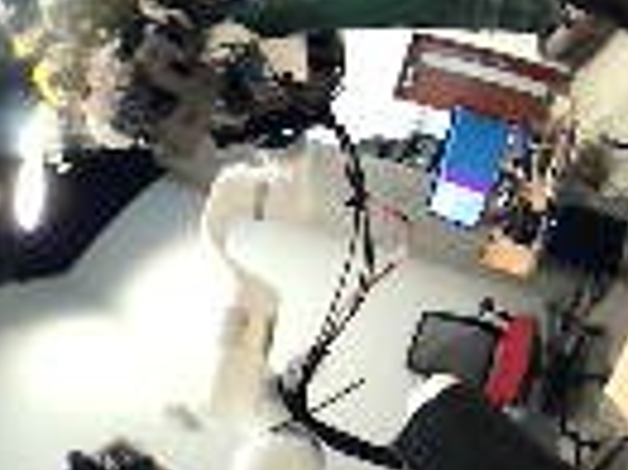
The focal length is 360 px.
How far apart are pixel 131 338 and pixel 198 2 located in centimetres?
227.9

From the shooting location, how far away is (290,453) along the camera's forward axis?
378 mm

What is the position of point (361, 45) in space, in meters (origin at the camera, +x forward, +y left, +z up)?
(3.834, -0.522, 2.196)

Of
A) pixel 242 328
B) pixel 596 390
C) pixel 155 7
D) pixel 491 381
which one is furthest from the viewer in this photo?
pixel 491 381

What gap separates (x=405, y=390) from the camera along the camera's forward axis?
2065 millimetres

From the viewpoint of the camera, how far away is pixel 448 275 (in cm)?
269.0

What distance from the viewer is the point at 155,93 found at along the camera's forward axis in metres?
0.224

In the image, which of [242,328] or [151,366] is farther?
[151,366]

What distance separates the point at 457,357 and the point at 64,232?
311.5 centimetres

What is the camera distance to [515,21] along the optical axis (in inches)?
7.42

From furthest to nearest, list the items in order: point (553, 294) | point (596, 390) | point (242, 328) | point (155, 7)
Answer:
point (553, 294)
point (596, 390)
point (242, 328)
point (155, 7)

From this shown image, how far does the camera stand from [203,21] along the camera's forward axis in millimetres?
262

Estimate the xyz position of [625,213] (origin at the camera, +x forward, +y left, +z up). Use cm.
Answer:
(102.4, -112.7, 6.3)

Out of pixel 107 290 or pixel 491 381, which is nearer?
pixel 491 381

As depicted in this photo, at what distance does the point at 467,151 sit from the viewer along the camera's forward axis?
1.825 m

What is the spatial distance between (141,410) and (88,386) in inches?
13.73

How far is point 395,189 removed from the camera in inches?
99.51

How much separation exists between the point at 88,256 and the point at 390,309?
93.36 inches

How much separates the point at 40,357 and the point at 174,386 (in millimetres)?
867

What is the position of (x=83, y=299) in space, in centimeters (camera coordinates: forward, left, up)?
(231.8, 162.5, -46.8)

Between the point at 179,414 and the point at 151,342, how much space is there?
0.545 meters

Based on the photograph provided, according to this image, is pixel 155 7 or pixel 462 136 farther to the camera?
pixel 462 136

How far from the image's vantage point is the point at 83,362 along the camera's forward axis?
1.889 meters
